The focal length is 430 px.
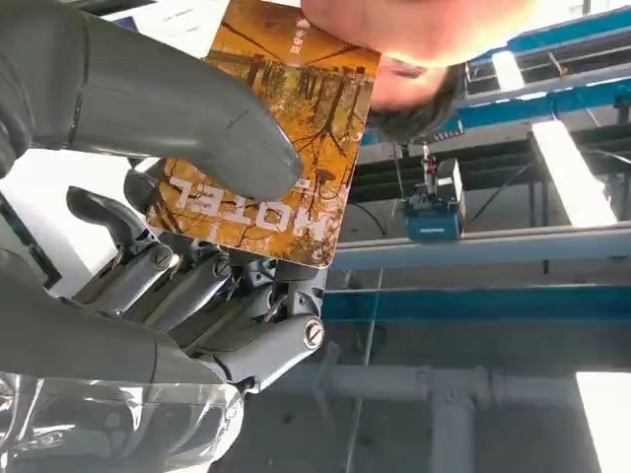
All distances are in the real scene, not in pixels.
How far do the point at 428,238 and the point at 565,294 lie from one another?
2.165 ft

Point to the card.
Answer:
[327, 134]

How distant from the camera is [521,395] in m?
1.88

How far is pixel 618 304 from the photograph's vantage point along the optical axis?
1962mm

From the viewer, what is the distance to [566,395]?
1803 millimetres

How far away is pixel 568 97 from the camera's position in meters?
3.39

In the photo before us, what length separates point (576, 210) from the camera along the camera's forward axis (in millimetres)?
2197

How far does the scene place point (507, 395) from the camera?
189.7cm

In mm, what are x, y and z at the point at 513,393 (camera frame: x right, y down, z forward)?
(854, 684, 1889)

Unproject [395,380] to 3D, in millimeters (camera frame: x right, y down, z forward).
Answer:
(385, 700, 2082)

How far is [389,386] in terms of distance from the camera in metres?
2.09

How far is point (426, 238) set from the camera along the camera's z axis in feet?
7.11
